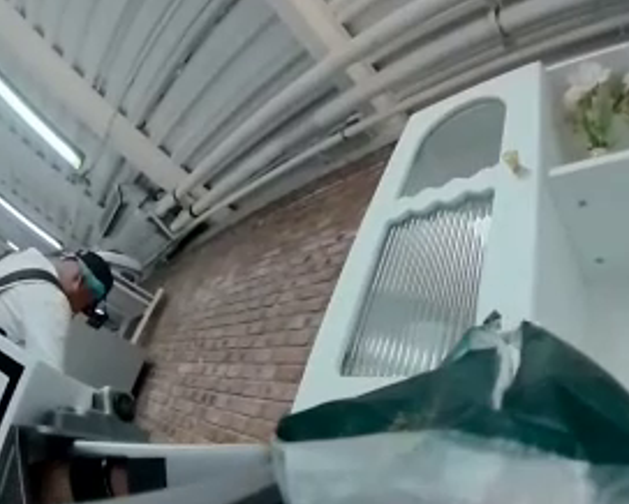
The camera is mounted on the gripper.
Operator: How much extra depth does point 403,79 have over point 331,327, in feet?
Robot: 2.9 feet more distance.
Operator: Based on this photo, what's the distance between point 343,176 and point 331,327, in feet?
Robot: Just about 4.7 feet.
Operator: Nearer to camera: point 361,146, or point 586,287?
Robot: Point 586,287 is closest.
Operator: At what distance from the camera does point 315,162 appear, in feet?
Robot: Roughly 6.5 feet.
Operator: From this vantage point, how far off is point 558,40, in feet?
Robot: That's 3.0 feet.
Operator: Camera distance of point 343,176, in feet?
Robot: I'd estimate 5.9 feet.
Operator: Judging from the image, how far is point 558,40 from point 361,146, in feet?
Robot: approx 3.4 feet
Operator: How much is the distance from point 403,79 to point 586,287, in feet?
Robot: approx 3.9 feet
